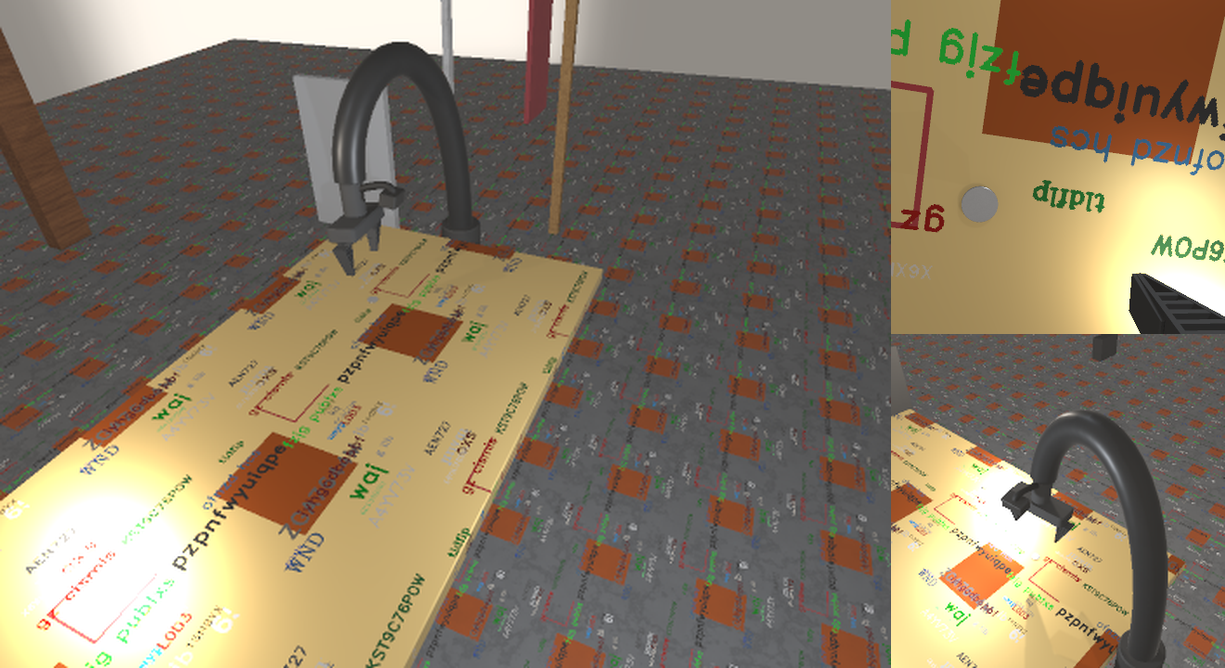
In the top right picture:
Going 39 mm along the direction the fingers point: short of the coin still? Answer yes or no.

yes

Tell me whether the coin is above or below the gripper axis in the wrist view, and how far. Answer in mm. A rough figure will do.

4 up

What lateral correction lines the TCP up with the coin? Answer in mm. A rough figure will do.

9 left

